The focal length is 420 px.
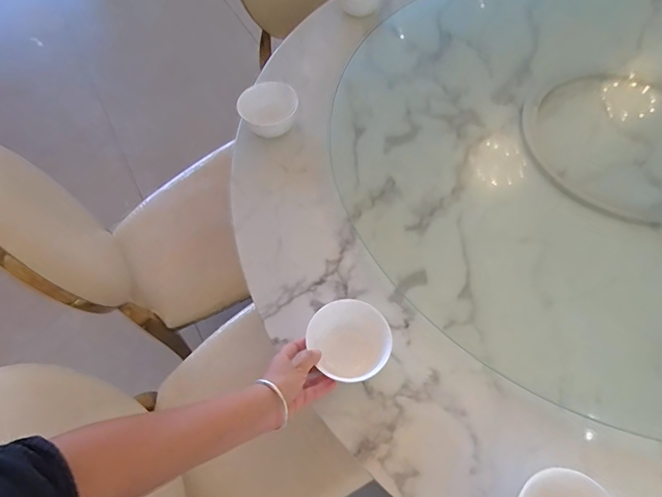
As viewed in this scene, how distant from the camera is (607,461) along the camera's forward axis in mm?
534

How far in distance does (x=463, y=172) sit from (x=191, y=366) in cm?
69.2

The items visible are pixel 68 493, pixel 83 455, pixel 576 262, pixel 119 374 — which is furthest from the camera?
pixel 119 374

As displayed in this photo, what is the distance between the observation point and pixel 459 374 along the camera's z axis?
59.2 centimetres

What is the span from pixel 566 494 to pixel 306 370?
12.85 inches

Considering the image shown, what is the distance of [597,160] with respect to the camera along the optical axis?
0.749 meters

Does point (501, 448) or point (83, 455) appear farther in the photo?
point (501, 448)

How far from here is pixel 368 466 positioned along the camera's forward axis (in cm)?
53.9

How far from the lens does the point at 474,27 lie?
948mm

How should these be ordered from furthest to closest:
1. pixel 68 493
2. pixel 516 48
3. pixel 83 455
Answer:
pixel 516 48 → pixel 83 455 → pixel 68 493

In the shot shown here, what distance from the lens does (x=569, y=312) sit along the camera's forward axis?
0.626m

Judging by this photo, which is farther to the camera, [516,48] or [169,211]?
[169,211]

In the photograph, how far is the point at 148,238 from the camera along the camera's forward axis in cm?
105.7

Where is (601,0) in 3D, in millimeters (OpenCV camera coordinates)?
(628, -577, 983)

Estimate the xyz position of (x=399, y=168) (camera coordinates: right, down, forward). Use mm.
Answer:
(125, -146, 772)

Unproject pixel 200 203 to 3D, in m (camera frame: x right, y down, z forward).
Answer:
(-0.336, -0.116, 1.075)

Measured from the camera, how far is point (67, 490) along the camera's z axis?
285 millimetres

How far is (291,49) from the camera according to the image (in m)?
0.946

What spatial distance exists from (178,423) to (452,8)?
102.6 cm

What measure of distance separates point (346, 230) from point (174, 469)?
432mm

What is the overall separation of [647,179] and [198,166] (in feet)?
3.241

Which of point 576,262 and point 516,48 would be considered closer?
point 576,262

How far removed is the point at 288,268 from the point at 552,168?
1.617 feet
